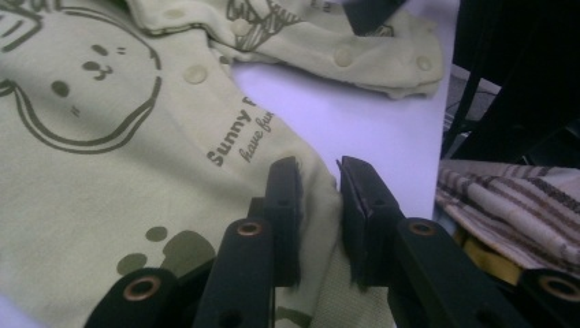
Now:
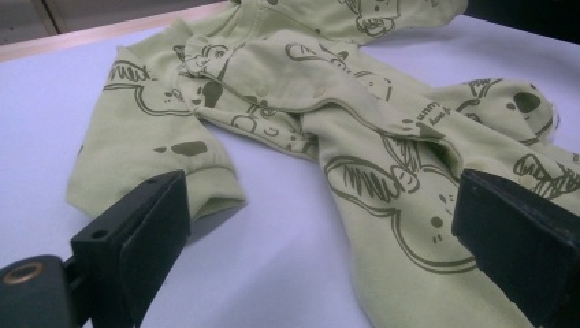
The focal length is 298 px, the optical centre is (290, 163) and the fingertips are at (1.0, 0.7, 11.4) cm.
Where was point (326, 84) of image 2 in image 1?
out of view
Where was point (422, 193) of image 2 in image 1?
[43, 41]
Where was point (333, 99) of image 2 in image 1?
out of view
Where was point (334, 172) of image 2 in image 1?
out of view
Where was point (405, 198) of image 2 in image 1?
[0, 63]
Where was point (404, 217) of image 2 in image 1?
[27, 92]
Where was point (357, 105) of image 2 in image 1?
out of view
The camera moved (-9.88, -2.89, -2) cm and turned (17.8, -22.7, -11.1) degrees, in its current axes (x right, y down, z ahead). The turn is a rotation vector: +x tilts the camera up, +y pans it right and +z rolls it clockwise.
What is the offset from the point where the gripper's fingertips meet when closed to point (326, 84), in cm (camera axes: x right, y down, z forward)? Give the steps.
Same point in image 1: out of view, so can't triangulate
Estimated depth ≈ 18.8 cm
Right of the camera = (x − centre x) × depth ÷ focal length = (326 − 290) × 18.8 ÷ 298 = 2.3 cm
Down from the camera = (y − centre y) × depth ÷ focal length = (84 − 163) × 18.8 ÷ 298 = -5.0 cm
Offset = (right, down, depth) − fingertips = (2.3, -5.0, 18.8) − (1.0, 0.7, 11.4) = (1.3, -5.7, 7.4) cm
Is that point where the fingertips would close? no
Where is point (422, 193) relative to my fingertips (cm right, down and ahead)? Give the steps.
Same point in image 1: (43, 41)
Lens distortion: small
Without the rotation = (43, 41) rotated by (-17.8, 22.7, 11.1) degrees = (222, 129)
Parallax in x = 222 − 422 = -200 px
Pixels from centre = 222 − 290 = -68 px
Depth = (focal length × move right − pixels from centre × move ahead) ÷ parallax = (298 × (-9.88) − (-68) × (-2)) ÷ (-200) = (-2944.24 − 136) ÷ (-200) = -3080.24 ÷ (-200) = 15.4 cm
Right of the camera = (x − centre x) × depth ÷ focal length = (422 − 290) × 15.4 ÷ 298 = 6.8 cm
Down from the camera = (y − centre y) × depth ÷ focal length = (193 − 163) × 15.4 ÷ 298 = 1.6 cm
Offset = (right, down, depth) − fingertips = (6.8, 1.6, 15.4) − (1.0, 0.7, 11.4) = (5.8, 0.9, 4.0) cm
Is that point where the fingertips would close? no
